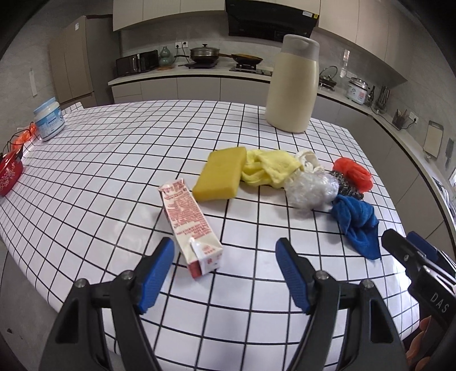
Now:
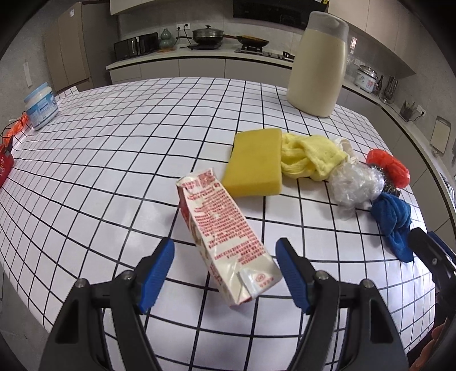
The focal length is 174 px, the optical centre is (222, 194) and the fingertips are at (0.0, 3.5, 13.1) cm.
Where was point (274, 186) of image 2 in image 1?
[230, 192]
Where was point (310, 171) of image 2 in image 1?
[267, 180]
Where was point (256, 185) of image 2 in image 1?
[216, 191]
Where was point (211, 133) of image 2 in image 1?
[192, 152]
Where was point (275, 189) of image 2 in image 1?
[230, 194]
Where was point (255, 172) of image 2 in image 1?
[216, 181]
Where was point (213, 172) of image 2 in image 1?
[183, 181]
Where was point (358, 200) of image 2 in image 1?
[310, 202]
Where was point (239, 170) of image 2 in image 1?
[206, 180]
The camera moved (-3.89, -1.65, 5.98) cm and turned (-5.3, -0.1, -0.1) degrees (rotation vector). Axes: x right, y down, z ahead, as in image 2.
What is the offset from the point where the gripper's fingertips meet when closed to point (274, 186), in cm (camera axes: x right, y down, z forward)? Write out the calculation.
Match in image 1: (230, 192)
Lens distortion: small
With the camera's turn undone = (230, 192) rotated by (5.3, 0.1, 0.1) degrees = (230, 176)
Disparity in x = 230 - 274 = -44 px
Pixels from centre = 230 - 222 = 8 px
Depth = (focal length * move right - pixels from centre * move ahead) / disparity = (174 * (-3.89) - 8 * 5.98) / (-44) = (-676.86 - 47.84) / (-44) = -724.7 / (-44) = 16.5 cm
Right of the camera: about 5.1 cm
Down from the camera: about -0.7 cm
From the fingertips = (right, down, depth) - fingertips = (5.1, -0.7, 16.5) - (0.0, 3.5, 13.1) = (5.1, -4.2, 3.4) cm
Between the fingers? no
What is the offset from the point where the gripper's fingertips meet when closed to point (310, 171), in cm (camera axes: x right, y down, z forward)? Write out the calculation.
Match in image 1: (267, 180)
Lens distortion: too large to triangulate
Estimated depth: about 18.9 cm
Right of the camera: about 10.5 cm
Down from the camera: about -2.7 cm
From the fingertips = (right, down, depth) - fingertips = (10.5, -2.7, 18.9) - (0.0, 3.5, 13.1) = (10.5, -6.2, 5.8) cm
Between the fingers? no
